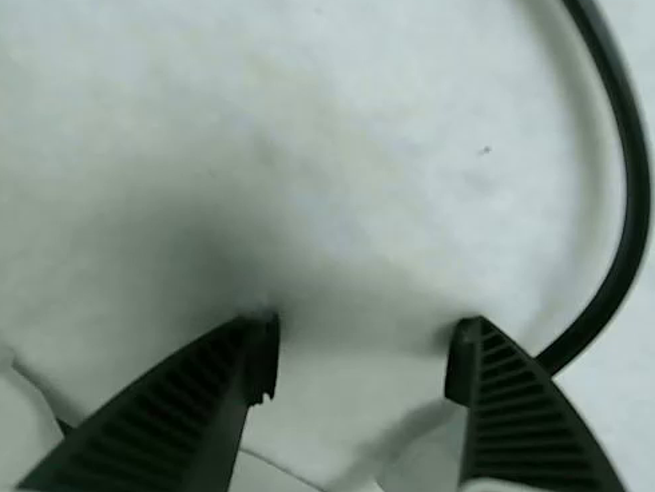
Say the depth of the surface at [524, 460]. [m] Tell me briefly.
Roughly 0.090 m from the viewpoint.
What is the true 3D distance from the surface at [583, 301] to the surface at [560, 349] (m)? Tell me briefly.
0.013 m or so.
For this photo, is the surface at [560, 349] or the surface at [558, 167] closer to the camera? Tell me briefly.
the surface at [558, 167]
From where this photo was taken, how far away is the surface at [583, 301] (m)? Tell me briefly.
Close to 0.125 m.
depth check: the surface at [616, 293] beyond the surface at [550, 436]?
yes
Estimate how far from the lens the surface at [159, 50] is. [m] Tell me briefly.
0.087 m or so.
